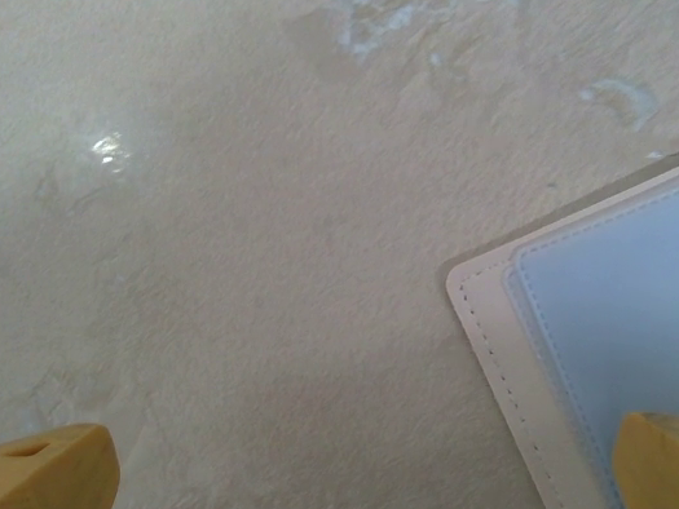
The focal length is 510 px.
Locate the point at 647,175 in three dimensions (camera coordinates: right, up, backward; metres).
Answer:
(0.063, 0.016, -0.100)

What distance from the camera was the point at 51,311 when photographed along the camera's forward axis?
137 millimetres

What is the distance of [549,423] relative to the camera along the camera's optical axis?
0.101 m

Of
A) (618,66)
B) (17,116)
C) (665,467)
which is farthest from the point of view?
(17,116)

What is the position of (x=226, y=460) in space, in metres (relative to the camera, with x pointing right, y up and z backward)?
(-0.027, -0.049, -0.120)

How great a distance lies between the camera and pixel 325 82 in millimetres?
121

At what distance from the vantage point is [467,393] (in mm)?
106

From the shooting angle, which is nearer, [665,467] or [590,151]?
[665,467]

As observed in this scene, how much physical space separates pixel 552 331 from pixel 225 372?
0.245 ft

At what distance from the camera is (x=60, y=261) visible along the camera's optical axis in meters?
0.137

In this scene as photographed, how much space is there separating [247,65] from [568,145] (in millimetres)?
78

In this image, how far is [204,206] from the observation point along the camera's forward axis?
0.127 meters

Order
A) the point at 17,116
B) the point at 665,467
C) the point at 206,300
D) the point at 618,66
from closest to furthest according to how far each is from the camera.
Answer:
the point at 665,467
the point at 618,66
the point at 206,300
the point at 17,116

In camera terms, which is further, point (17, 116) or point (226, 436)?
point (17, 116)

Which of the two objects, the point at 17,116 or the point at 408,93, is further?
the point at 17,116

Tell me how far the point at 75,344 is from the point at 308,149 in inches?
3.15

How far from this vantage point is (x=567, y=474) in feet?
0.326

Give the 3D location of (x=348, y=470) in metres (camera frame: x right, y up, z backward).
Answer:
(0.002, -0.048, -0.111)

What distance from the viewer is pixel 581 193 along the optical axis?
10.3 centimetres

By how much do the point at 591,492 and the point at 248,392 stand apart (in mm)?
76

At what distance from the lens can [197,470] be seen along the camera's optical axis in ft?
0.398

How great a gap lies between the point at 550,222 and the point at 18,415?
0.471 ft
